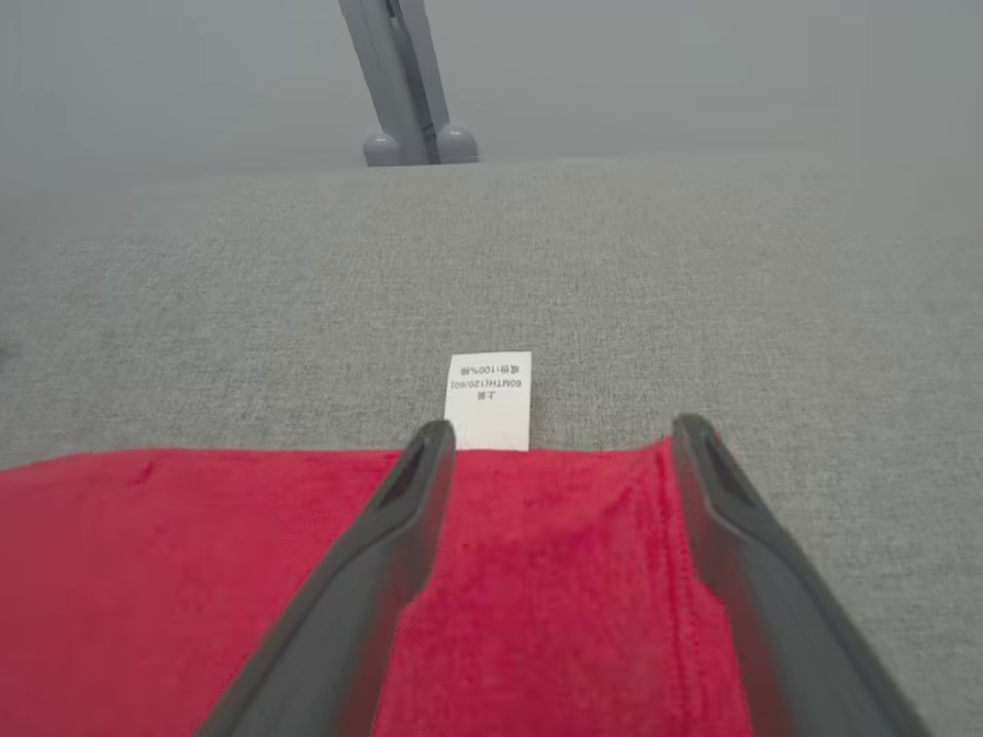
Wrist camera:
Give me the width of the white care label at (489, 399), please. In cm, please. 2.5 cm wide.
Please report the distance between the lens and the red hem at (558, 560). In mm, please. 140 mm, roughly.
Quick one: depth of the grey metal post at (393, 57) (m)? It's 0.488 m away.
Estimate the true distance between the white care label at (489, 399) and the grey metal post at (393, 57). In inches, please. ~18.2 in
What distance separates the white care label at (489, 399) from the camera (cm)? Its depth is about 16.0 cm.
